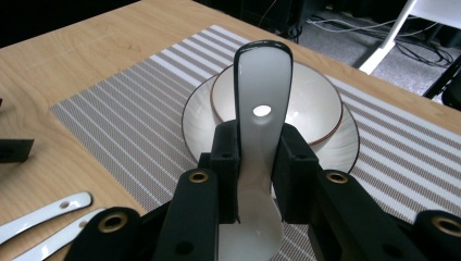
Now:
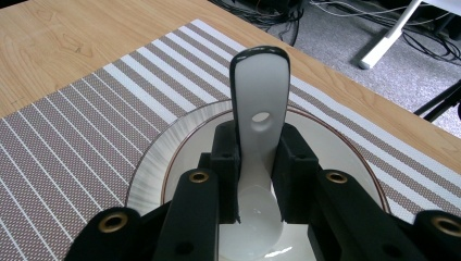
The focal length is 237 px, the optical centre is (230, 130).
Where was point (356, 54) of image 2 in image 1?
[353, 64]
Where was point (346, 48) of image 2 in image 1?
[343, 59]
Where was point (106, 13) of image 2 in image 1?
[146, 24]
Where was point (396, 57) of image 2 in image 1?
[391, 65]
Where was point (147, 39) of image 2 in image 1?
[178, 39]
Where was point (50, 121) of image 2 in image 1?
[118, 89]
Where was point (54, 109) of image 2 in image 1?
[120, 83]
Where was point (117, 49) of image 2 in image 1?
[158, 46]
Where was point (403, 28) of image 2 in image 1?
[396, 39]
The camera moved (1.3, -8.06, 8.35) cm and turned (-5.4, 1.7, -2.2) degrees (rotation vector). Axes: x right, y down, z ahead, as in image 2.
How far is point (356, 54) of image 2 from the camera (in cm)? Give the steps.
Match in image 1: (353, 64)
Lens distortion: small
With the camera's turn undone = (353, 64) rotated by (5.4, -1.7, 2.2) degrees = (351, 45)
Parallax in y = 45 - 54 = -9 px, too small to triangulate
Depth by eye ≈ 134.6 cm
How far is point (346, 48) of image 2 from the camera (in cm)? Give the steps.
Match in image 1: (343, 59)
Lens distortion: small
With the camera's turn undone = (343, 59) rotated by (5.4, -1.7, 2.2) degrees = (341, 39)
Parallax in y = 39 - 48 = -9 px, too small to triangulate
Depth by eye ≈ 137.6 cm
